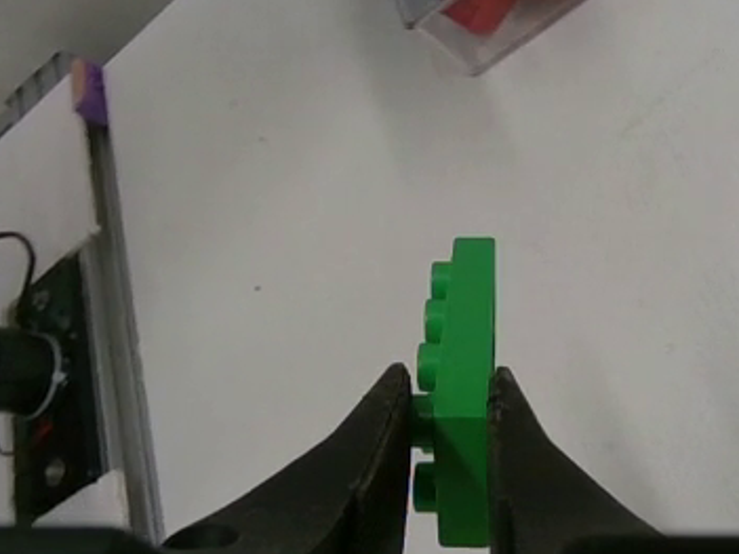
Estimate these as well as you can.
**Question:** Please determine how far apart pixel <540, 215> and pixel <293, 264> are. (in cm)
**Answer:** Estimated: 18.1 centimetres.

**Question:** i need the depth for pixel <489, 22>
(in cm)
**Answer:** Close to 48.8 centimetres.

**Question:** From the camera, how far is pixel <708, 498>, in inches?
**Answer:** Roughly 13.4 inches from the viewpoint.

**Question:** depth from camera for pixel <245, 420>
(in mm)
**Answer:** It's about 538 millimetres away.

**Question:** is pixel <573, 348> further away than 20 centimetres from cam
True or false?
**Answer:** true

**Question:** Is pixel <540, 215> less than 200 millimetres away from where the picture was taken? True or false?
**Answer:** false

